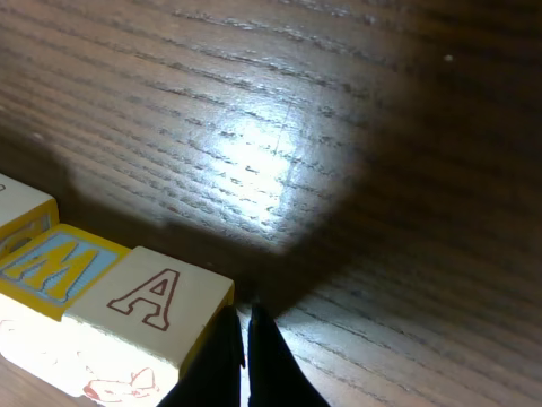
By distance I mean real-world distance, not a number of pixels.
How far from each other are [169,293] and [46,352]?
0.037m

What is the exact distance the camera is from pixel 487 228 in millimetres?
70

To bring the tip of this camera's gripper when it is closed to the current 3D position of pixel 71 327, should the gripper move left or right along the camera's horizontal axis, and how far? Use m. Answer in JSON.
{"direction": "left", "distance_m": 0.036}

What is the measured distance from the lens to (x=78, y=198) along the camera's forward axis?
0.331ft

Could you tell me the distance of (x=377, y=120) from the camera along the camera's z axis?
67mm

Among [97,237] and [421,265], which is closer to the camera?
[421,265]

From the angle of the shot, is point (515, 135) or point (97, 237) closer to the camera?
point (515, 135)

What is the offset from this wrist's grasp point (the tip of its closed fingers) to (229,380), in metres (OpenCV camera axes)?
(0.002, -0.005, -0.033)

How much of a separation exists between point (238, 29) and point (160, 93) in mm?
22

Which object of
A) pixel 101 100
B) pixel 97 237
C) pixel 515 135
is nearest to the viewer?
pixel 515 135

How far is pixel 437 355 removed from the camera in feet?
0.282

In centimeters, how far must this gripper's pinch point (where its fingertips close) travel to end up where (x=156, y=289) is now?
2.5

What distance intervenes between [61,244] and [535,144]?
11.1 centimetres

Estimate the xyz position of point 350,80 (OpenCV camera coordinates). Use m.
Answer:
(0.014, -0.021, 0.065)

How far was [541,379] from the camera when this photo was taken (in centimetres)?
8.0

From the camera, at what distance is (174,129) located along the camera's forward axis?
0.264ft

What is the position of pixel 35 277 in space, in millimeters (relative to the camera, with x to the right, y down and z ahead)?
(-61, 19, 90)

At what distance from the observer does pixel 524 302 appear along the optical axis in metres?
0.074

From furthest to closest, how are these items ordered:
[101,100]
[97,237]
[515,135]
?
1. [97,237]
2. [101,100]
3. [515,135]

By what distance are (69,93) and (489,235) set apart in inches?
3.78

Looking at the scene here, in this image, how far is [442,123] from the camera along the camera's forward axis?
0.064m

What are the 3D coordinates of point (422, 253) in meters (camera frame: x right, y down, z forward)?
(0.030, 0.010, 0.076)

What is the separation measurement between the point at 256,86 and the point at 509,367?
78mm

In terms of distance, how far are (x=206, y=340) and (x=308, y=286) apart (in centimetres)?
2.8

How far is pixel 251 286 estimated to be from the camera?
0.095 meters
